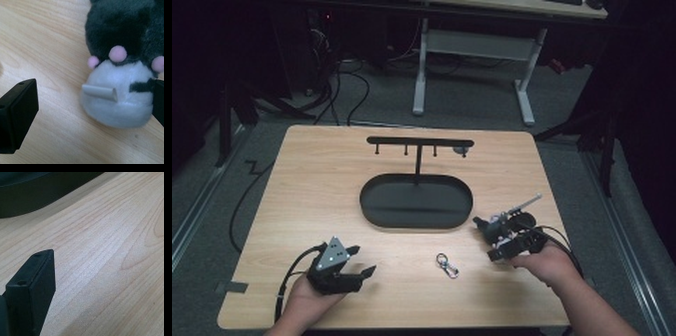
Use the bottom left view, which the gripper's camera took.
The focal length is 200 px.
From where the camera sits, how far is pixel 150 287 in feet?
0.449

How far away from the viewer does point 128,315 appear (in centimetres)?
12.5

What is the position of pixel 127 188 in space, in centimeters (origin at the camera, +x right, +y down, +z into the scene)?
(4.6, -6.7, 20.3)

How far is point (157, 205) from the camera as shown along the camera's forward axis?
0.618 feet

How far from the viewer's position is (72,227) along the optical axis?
0.171m

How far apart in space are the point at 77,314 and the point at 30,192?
0.105 m

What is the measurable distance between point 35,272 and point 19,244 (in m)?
0.089

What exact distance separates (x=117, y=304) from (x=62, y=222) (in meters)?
0.084

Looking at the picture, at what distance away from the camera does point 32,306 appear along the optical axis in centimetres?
7.0

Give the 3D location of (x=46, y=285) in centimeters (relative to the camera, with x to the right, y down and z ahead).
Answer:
(-1.5, 1.3, 8.5)

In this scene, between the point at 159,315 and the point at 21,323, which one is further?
the point at 159,315

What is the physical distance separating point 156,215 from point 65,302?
0.114 metres

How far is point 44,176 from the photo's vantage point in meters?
0.166

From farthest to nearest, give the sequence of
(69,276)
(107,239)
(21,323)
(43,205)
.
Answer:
1. (43,205)
2. (107,239)
3. (69,276)
4. (21,323)

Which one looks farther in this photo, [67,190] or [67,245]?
[67,190]

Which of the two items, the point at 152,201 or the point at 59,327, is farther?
the point at 152,201

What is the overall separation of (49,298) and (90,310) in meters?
0.045

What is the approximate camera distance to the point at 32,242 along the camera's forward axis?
161 mm

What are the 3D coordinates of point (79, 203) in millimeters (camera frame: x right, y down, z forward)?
(-2, -48, 189)

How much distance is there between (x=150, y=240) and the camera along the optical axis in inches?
6.38

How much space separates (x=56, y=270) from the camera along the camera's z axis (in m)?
0.146

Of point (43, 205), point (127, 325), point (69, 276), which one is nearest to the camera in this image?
point (127, 325)

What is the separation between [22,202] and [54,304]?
91mm
